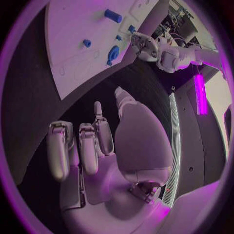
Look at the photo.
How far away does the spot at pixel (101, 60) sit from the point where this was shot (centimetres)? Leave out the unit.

21.7

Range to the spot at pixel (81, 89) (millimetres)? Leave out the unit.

253

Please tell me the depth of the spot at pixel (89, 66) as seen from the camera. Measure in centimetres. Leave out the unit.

18.5

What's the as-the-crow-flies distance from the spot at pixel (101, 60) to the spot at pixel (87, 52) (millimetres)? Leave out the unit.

89

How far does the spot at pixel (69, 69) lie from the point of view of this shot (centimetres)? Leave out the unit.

12.7

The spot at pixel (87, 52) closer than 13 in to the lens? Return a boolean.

True

